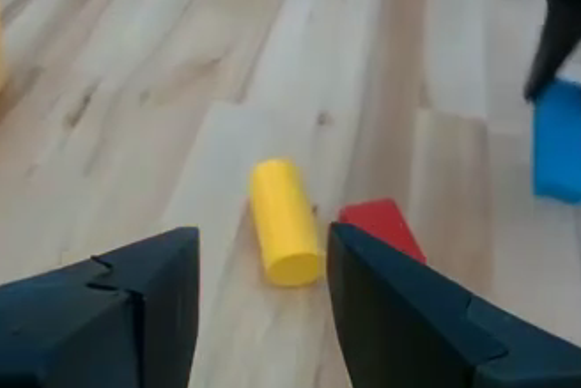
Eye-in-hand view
Could you estimate how far the yellow cylinder block at pixel 286,222 is from the camera? Use a full sentence.
The depth of the yellow cylinder block at pixel 286,222 is 28.0 centimetres.
what's the side-to-side gap from the fingers to the yellow cylinder block at pixel 286,222
Use a full sentence.
The off-center distance of the yellow cylinder block at pixel 286,222 from the gripper centerline is 2.7 centimetres right.
